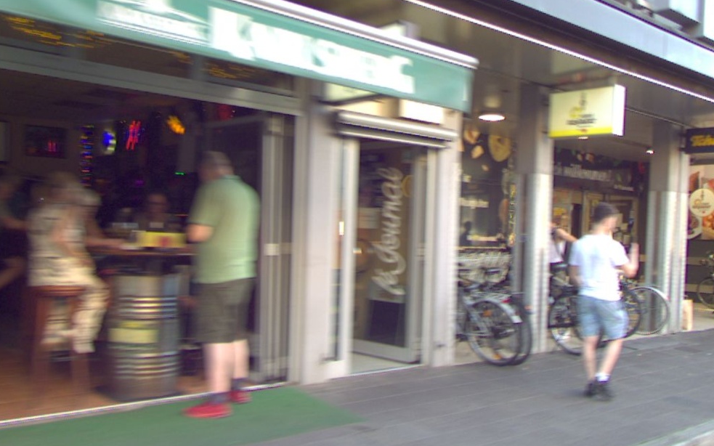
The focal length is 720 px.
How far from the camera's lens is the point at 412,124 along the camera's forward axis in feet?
21.9

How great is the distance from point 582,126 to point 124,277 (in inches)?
205

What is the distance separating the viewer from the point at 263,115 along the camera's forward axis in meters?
6.02

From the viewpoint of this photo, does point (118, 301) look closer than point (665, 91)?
Yes

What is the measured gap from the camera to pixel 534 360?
7.74m

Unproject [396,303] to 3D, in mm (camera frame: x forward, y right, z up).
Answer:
(7484, 396, -813)

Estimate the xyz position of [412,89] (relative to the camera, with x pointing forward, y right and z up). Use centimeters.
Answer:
(440, 32, 77)

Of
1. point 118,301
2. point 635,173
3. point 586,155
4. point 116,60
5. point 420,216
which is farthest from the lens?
point 635,173

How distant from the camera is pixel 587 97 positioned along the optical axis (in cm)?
801

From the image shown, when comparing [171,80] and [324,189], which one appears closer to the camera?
[171,80]

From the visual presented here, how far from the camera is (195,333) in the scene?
507 cm

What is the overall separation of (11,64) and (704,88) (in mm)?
7812

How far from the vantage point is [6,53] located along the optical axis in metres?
4.50

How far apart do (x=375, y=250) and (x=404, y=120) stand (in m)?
1.79

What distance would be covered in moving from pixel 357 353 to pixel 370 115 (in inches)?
99.9

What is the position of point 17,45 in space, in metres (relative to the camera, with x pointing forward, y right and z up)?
(4.54, -2.17, 1.09)

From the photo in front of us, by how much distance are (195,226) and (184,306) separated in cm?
82

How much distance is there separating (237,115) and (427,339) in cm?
284

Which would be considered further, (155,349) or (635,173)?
(635,173)

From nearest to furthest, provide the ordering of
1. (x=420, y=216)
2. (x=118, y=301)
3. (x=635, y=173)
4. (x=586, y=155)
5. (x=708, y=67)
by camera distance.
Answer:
(x=118, y=301)
(x=420, y=216)
(x=708, y=67)
(x=586, y=155)
(x=635, y=173)

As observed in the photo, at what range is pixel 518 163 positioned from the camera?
27.7 ft

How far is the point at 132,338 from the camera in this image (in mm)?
5272

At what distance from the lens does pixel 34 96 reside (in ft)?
34.3
